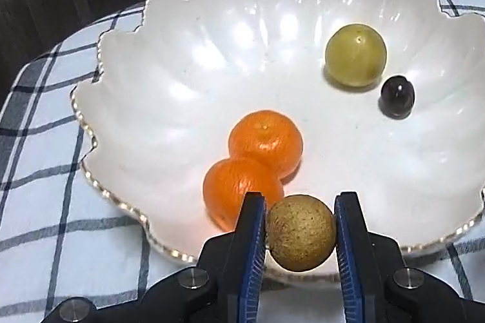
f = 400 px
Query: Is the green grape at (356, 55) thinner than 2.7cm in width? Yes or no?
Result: no
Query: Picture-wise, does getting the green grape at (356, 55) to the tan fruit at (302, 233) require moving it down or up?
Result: down
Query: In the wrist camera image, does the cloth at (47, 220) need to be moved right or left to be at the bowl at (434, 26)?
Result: right
